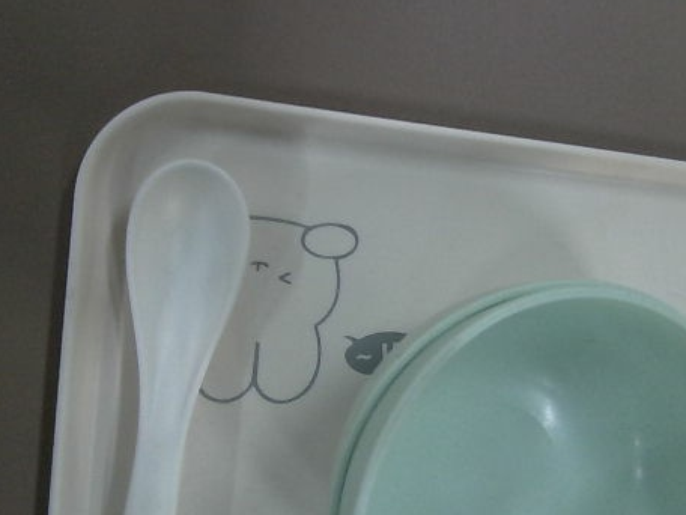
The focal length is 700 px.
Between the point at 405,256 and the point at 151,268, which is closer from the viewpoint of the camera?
the point at 151,268

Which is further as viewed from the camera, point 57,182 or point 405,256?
point 405,256

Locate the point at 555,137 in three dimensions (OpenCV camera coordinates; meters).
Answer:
(0.077, -0.043, 0.248)

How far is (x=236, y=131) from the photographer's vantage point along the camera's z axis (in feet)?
0.74

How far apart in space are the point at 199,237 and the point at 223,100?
44 millimetres

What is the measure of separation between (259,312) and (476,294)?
7.6 cm

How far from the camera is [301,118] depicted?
0.23m

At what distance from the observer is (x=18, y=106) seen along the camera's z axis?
0.715ft

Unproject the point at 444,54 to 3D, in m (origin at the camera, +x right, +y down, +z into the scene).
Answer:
(0.035, -0.070, 0.238)

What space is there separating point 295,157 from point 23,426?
0.12m

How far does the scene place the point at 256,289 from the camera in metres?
0.23

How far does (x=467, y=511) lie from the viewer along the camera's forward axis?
23.4 centimetres

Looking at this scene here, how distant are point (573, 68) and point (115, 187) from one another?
16.2 cm

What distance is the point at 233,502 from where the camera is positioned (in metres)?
0.24

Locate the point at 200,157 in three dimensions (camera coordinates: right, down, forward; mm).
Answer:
(-45, -32, 226)

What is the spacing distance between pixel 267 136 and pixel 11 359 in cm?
10.6

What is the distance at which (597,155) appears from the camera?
245 millimetres

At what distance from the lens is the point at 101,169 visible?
215 mm

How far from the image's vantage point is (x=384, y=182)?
0.781ft

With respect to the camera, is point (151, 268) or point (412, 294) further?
point (412, 294)

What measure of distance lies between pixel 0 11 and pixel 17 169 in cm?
4.7
